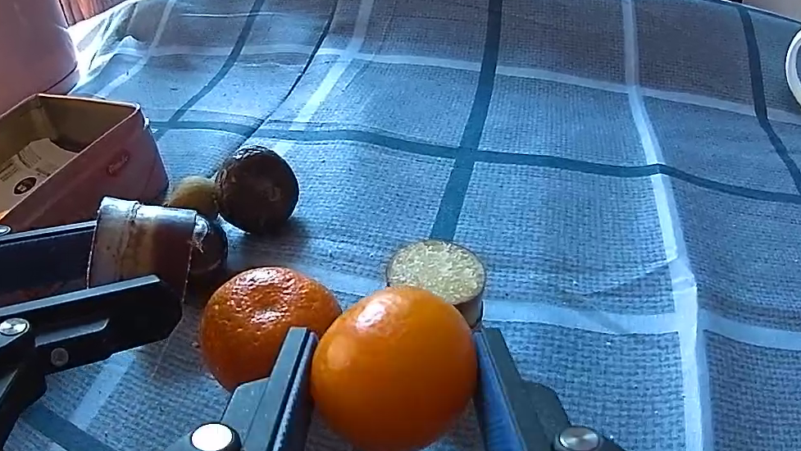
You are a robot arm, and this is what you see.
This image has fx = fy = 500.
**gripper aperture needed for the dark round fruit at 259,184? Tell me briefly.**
Approximately 3.7 centimeters.

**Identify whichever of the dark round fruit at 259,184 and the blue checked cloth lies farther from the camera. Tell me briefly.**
The dark round fruit is further away.

